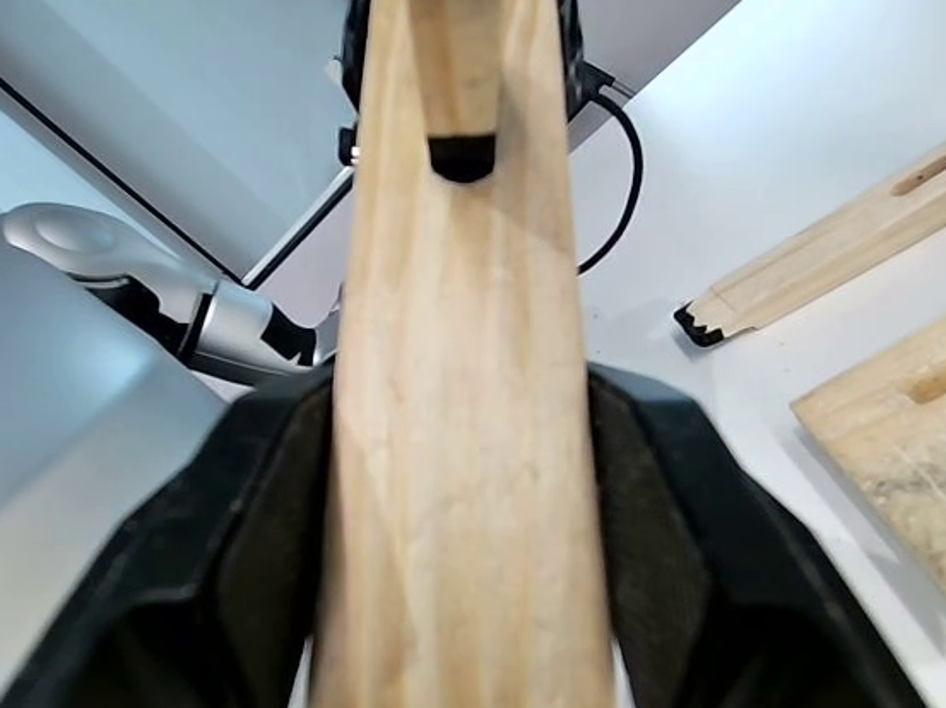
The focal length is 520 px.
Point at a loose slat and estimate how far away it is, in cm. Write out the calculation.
Pixel: (823, 260)
Endpoints: (829, 216), (864, 273)
Size in pixels = √((864 − 829)² + (273 − 216)²) = 67 px
True size ≈ 3.5 cm
Distance = focal length × true size ÷ size in pixels = 520 × 3.5 ÷ 67 = 27.2 cm
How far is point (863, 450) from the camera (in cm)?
20.3
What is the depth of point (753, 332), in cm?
28.8
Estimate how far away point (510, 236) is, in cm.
8.9
